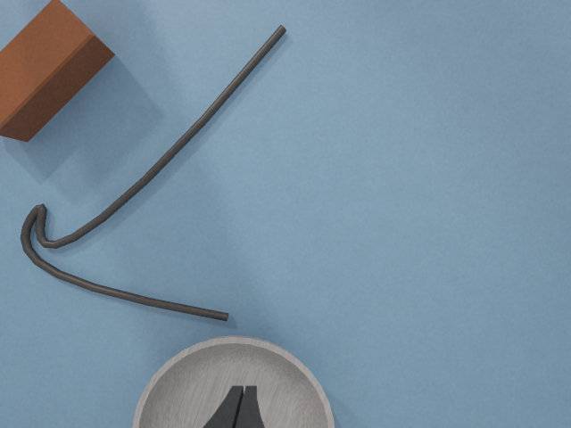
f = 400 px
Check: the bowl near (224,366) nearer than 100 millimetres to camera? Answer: Nope.
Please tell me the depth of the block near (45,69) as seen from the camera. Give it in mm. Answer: 188
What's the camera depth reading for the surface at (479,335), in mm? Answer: 221
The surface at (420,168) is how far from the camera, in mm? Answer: 218
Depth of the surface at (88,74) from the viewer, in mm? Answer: 209
